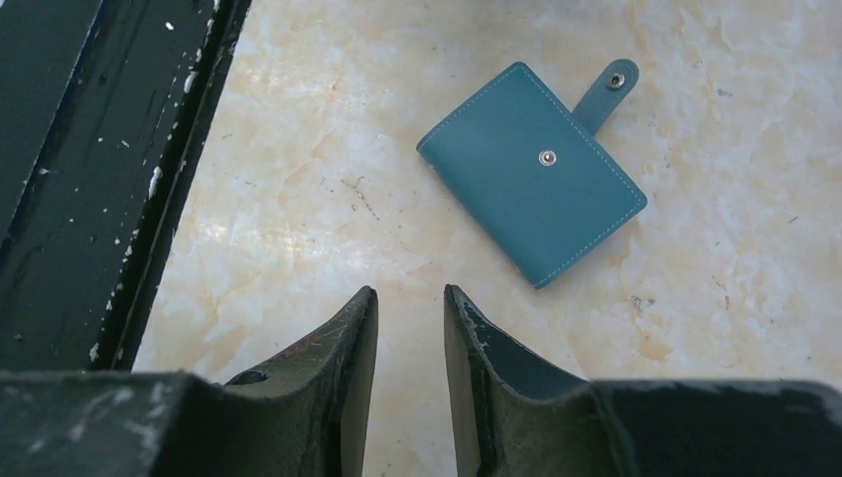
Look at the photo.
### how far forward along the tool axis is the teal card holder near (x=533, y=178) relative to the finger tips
About 0.092 metres.

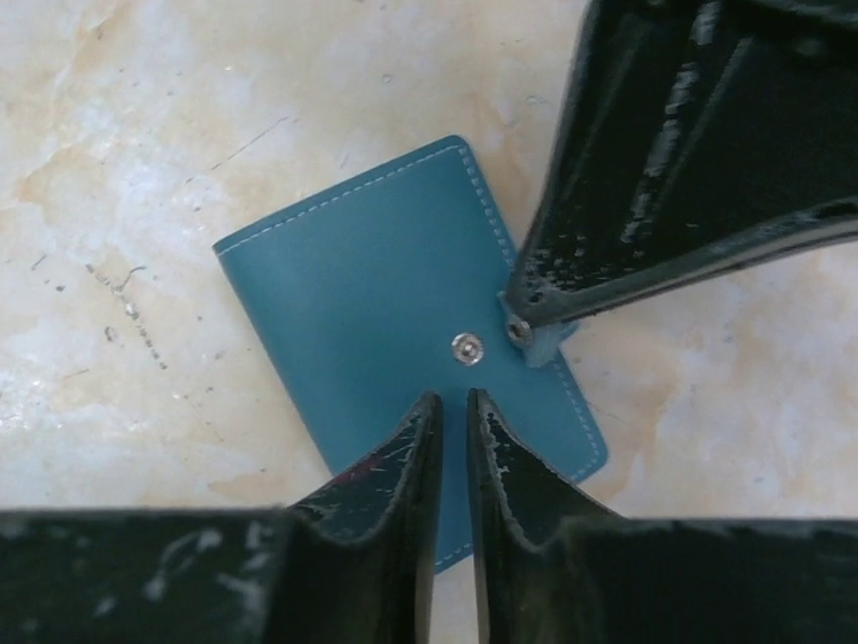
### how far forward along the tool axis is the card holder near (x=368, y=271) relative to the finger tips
About 0.026 metres.

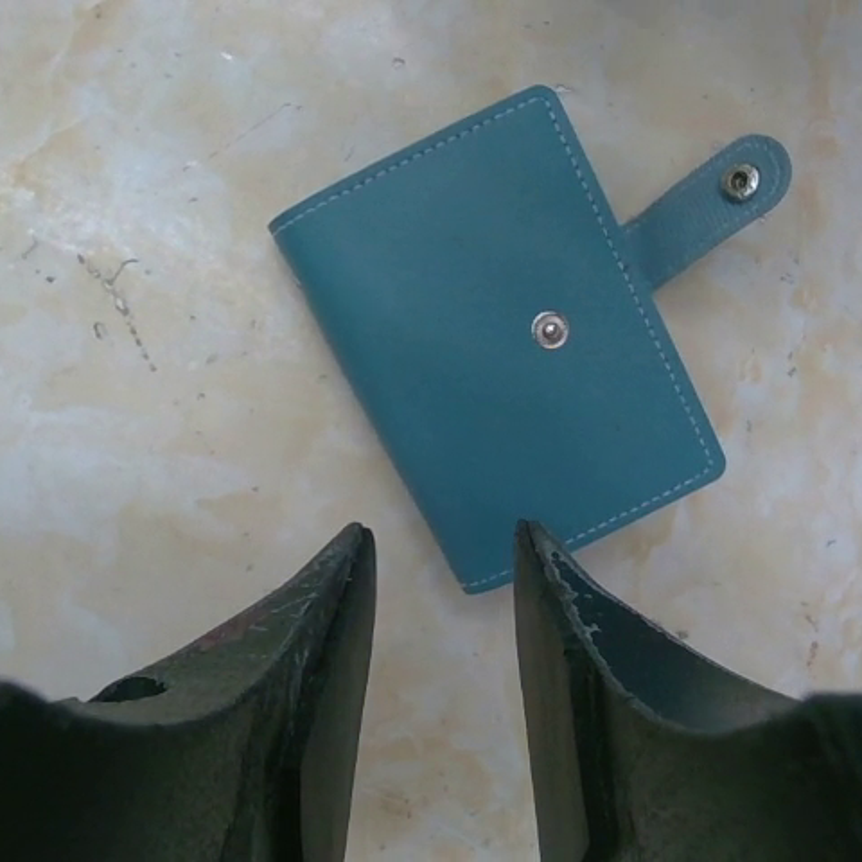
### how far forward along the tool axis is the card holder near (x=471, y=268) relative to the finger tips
About 0.066 metres.

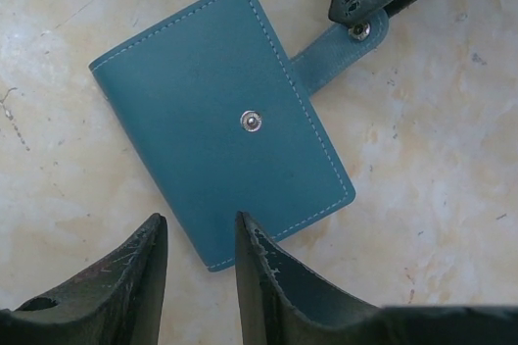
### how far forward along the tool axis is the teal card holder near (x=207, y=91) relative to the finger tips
About 0.053 metres.

